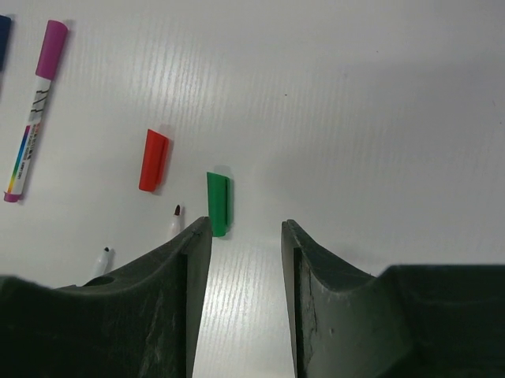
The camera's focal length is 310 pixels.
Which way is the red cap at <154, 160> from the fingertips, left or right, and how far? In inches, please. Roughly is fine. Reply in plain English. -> The lateral shift required before the jaws line up with the red cap at <154, 160> is 3 in to the left.
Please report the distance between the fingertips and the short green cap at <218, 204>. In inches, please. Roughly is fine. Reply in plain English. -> Distance from the claw tips to the short green cap at <218, 204> is estimated at 2 in.
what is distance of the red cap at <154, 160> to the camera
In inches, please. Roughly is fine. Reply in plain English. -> From where the picture was taken, the red cap at <154, 160> is about 8 in away.
